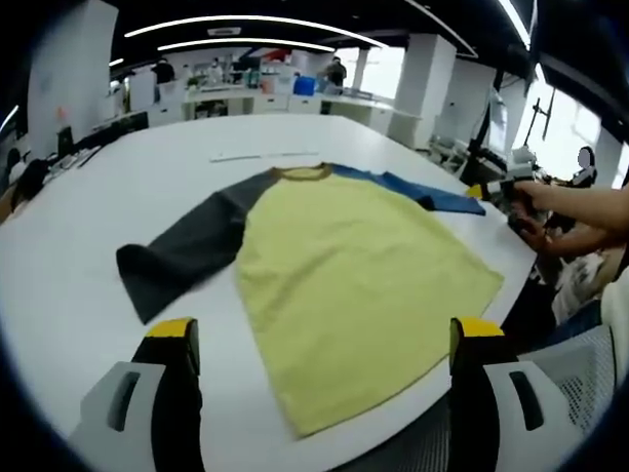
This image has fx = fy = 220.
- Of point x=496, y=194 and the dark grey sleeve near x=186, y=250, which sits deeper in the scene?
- point x=496, y=194
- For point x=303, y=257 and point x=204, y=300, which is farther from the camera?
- point x=303, y=257
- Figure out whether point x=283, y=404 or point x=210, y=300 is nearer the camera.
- point x=283, y=404
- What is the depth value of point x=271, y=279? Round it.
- 23 cm
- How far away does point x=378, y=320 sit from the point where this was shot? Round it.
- 21 cm
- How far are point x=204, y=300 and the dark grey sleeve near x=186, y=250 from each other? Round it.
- 7 cm
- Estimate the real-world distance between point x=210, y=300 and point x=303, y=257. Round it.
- 12 cm
